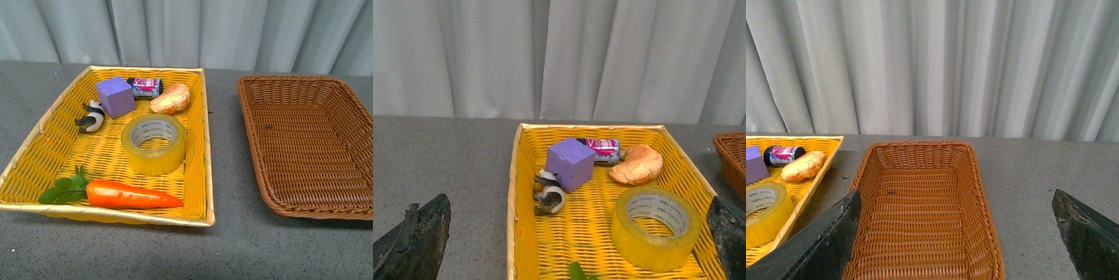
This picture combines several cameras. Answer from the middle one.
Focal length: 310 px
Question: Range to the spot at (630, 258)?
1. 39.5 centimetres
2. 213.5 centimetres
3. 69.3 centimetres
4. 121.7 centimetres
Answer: 1

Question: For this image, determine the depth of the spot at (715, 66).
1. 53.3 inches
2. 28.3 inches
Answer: 2

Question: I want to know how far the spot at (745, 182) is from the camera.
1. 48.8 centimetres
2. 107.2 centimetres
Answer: 1

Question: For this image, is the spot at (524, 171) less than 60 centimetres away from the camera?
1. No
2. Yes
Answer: 2

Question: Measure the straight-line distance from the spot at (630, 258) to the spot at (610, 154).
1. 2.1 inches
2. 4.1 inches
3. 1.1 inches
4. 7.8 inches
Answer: 4

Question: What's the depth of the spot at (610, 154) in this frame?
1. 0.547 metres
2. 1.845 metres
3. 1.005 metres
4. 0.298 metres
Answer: 1

